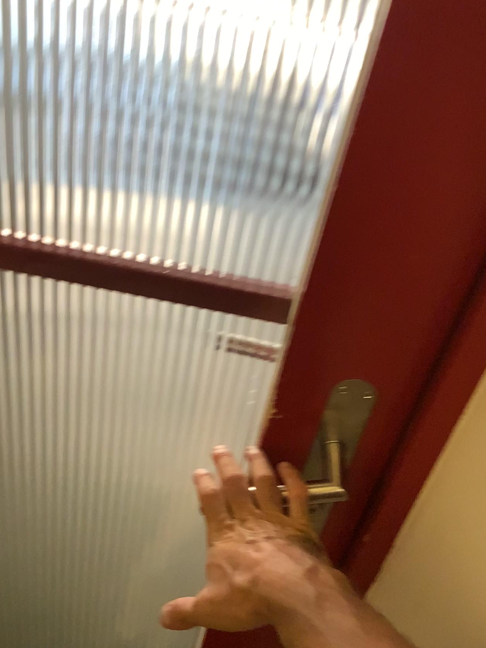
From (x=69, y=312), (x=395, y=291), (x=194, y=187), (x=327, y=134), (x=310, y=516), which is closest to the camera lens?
(x=395, y=291)

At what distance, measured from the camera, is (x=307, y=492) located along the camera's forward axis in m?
0.53

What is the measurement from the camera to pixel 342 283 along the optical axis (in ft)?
1.55

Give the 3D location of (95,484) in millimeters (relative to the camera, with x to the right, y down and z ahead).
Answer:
(-411, 444, 1720)

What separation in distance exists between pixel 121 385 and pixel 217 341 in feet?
2.59

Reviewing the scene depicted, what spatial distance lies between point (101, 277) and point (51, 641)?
113 centimetres

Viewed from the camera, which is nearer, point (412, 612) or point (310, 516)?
point (412, 612)

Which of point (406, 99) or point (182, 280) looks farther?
point (182, 280)

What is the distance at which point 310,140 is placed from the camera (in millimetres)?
1040

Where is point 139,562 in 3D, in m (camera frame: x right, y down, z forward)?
(-0.25, 0.57, 1.47)

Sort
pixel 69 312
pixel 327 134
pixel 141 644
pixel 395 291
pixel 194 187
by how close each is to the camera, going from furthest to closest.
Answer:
pixel 69 312
pixel 141 644
pixel 194 187
pixel 327 134
pixel 395 291

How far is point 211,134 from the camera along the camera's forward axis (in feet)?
3.76

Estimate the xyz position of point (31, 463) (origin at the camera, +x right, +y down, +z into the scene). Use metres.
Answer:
(-0.59, 0.39, 1.73)

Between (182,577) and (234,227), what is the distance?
68 cm

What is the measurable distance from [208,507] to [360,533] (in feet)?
0.57

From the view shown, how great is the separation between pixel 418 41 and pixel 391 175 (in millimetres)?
84

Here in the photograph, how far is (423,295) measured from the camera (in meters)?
0.47

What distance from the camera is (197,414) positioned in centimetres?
198

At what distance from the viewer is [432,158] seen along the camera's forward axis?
41cm

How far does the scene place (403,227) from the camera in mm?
445

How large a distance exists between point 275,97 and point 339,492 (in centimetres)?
71

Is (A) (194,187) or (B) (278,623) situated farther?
(A) (194,187)

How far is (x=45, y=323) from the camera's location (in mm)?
2232
